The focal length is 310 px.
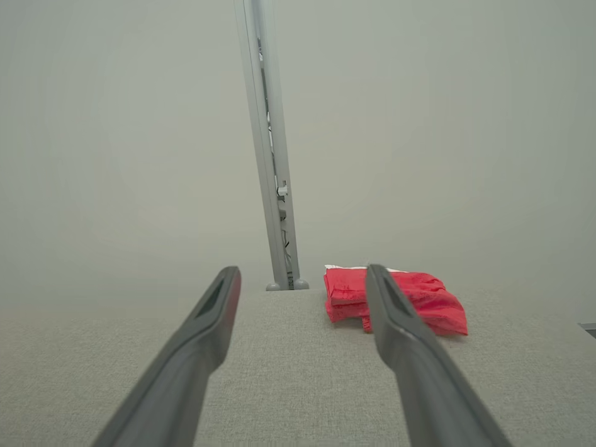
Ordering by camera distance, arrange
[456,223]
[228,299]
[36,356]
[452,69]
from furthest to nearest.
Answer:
[456,223]
[452,69]
[36,356]
[228,299]

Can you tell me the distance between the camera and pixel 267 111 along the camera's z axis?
0.703 meters

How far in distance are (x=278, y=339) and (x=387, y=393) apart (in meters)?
0.139

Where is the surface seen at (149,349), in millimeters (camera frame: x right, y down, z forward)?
(-178, 151, 357)

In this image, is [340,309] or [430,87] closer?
[340,309]

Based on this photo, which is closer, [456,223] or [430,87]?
[430,87]

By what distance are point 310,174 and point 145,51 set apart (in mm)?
434

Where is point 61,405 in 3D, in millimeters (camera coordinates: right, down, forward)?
(-231, 177, 281)

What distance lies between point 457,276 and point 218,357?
2.684 ft

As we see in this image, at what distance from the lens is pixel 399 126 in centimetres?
68.8

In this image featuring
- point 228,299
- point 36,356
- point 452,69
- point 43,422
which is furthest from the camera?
point 452,69

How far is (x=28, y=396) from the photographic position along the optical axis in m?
0.295

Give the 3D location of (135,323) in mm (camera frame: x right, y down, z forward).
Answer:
(-230, 142, 426)

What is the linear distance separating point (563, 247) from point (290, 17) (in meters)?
0.814

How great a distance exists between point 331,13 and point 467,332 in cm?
63.0

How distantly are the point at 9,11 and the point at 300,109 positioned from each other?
0.664 metres

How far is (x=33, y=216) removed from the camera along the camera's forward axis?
0.791 m

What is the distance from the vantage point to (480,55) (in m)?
0.638

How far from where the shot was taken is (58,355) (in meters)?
0.360

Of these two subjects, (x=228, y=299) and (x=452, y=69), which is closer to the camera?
(x=228, y=299)

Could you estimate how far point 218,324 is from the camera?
3.15 inches

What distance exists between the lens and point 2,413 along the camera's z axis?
275 millimetres

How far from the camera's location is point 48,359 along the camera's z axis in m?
0.355
